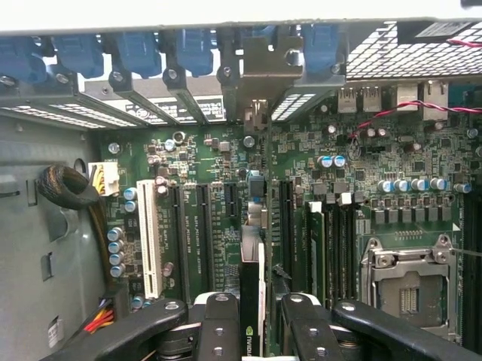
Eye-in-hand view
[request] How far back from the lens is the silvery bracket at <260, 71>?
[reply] approximately 10.5 cm
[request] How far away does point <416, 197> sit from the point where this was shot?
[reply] approximately 22.6 cm
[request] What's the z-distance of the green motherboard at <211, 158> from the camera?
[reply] approximately 22.2 cm
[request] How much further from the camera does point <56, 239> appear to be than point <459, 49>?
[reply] approximately 3.5 cm
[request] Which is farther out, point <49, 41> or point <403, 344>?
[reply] point <49, 41>
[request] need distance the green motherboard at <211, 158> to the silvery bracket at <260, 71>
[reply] approximately 12.2 cm
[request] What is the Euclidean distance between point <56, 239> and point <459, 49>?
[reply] approximately 23.6 cm
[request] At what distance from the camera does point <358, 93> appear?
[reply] approximately 20.5 cm
